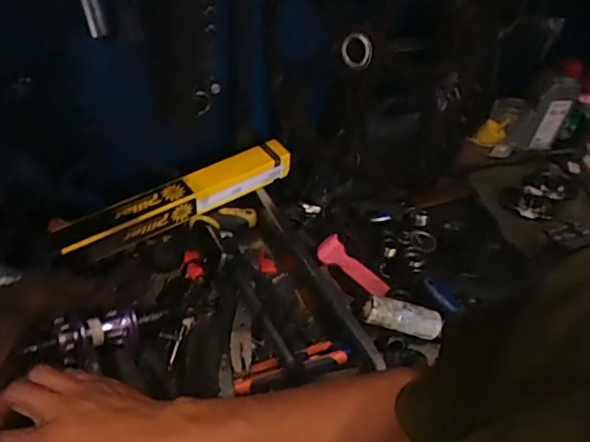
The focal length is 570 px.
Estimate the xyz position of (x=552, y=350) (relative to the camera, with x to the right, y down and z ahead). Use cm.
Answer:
(11.8, 5.9, 26.2)

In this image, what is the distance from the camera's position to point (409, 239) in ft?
2.963

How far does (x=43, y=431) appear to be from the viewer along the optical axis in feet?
1.337

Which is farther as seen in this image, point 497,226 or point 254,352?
point 497,226

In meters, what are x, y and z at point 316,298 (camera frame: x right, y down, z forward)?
(0.026, 0.096, 0.694)

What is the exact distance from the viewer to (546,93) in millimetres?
1011

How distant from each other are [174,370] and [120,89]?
1.071ft

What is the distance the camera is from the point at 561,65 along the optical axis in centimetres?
105.3

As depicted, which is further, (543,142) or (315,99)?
(543,142)

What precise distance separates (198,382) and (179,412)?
16.3 centimetres

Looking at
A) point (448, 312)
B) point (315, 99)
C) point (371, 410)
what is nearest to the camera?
point (371, 410)

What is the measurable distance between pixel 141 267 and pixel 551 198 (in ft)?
2.268

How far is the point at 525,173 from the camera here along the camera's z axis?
1.013m

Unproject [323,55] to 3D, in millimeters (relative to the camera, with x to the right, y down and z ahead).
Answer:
(23, -136, 463)

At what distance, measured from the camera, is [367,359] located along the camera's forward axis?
0.619 meters

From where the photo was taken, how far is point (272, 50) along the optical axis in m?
0.492

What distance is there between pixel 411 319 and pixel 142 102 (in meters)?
0.432

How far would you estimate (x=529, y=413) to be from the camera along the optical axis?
0.856 feet

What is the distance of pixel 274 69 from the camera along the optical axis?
513 millimetres

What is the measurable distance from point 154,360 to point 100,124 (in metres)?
0.284

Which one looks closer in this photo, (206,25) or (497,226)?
(206,25)

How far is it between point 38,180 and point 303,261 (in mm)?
328

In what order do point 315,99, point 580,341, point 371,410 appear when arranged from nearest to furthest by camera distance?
point 580,341, point 371,410, point 315,99
